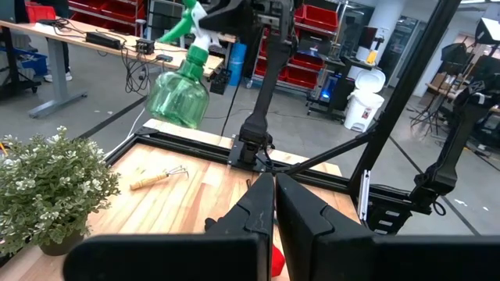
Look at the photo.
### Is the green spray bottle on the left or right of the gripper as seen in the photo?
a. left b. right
a.

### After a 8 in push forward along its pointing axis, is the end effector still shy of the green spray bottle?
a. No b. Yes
b.

